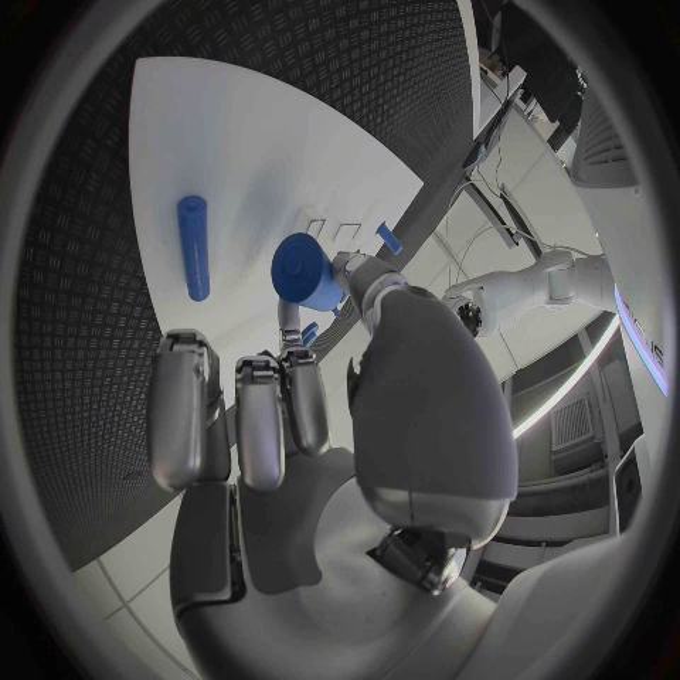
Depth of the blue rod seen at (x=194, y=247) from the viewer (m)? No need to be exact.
0.07
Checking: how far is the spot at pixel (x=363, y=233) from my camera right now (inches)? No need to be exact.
10
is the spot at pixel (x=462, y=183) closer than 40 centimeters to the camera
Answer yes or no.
no
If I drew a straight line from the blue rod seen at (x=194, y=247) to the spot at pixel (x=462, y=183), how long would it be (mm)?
982
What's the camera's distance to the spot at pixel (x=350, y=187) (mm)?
155
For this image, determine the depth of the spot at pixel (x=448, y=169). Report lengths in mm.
336
